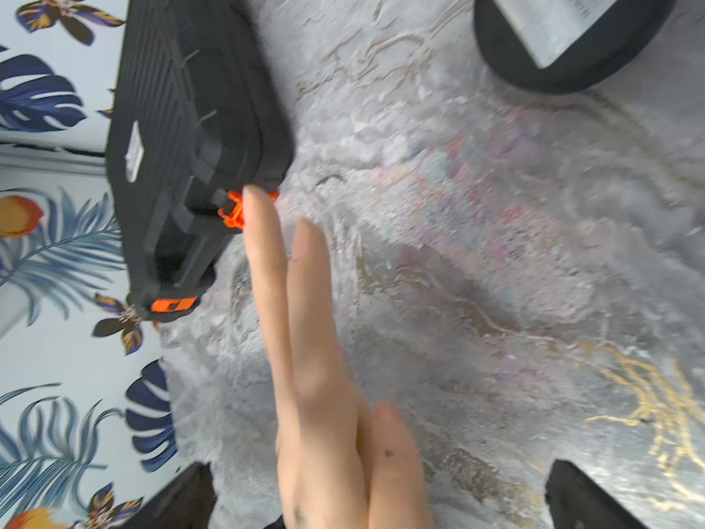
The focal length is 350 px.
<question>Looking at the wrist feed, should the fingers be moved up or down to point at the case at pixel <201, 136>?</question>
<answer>Up</answer>
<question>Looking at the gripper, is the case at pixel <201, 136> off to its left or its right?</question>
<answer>Left</answer>
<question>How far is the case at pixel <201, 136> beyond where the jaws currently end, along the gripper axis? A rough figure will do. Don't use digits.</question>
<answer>Twenty-two centimetres</answer>
